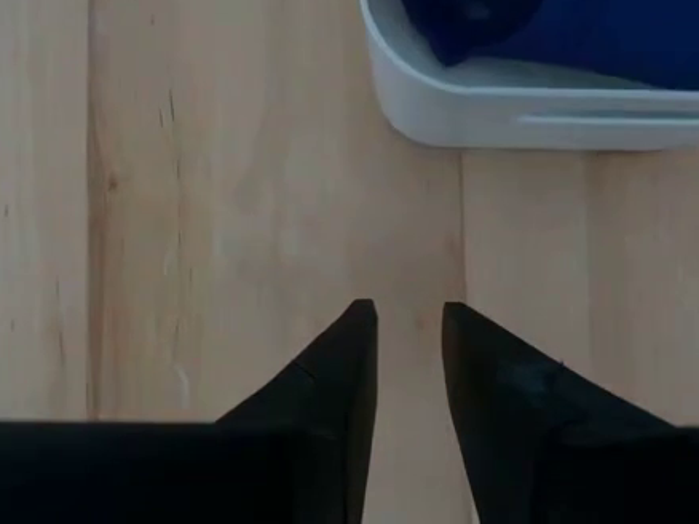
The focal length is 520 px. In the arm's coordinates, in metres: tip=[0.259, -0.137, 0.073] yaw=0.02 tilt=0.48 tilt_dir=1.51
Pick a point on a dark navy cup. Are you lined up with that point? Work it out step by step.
Dark navy cup: at (626, 13)
Going straight down, the gripper lands at: (392, 322)
Offset right in the picture ≈ 0.069 m
Offset up in the picture ≈ 0.094 m
Picture right, in the arm's axes = (cos(yaw), sin(yaw)) = (cos(0.02), sin(0.02)) = (1.000, 0.020)
Picture up, in the arm's axes = (-sin(yaw), cos(yaw)) = (-0.020, 1.000)
Move = offset right * picture right + offset up * picture up = 0.069 * (1.000, 0.020) + 0.094 * (-0.020, 1.000) = (0.067, 0.095) m
Goal = tip + move = (0.259, -0.137) + (0.067, 0.095) = (0.326, -0.042) m
Length of the move = sqrt(0.067^2 + 0.095^2) = 0.116 m
Lined up (within 0.02 m)? 0.116 >= 0.02, so no
